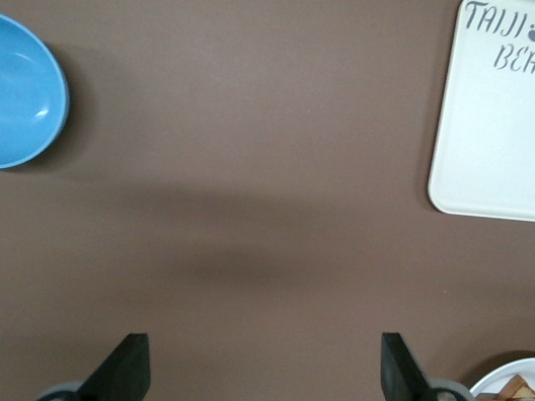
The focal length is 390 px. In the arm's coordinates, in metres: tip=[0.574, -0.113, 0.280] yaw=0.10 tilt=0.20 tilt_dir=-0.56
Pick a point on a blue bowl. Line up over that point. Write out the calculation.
Blue bowl: pixel (16, 97)
Where the gripper would land: (242, 197)
Offset right in the picture ≈ -0.212 m
Offset up in the picture ≈ 0.113 m
Picture right, in the arm's axes = (cos(yaw), sin(yaw)) = (cos(0.10), sin(0.10)) = (0.995, 0.100)
Picture up, in the arm's axes = (-sin(yaw), cos(yaw)) = (-0.100, 0.995)
Move = offset right × picture right + offset up × picture up = -0.212 × (0.995, 0.100) + 0.113 × (-0.100, 0.995) = (-0.222, 0.091) m
Target = tip + move = (0.574, -0.113) + (-0.222, 0.091) = (0.352, -0.022) m
Length of the move = √((-0.222)² + 0.091²) = 0.240 m
Lined up to begin with (within 0.02 m)? 0.240 ≥ 0.02, so no
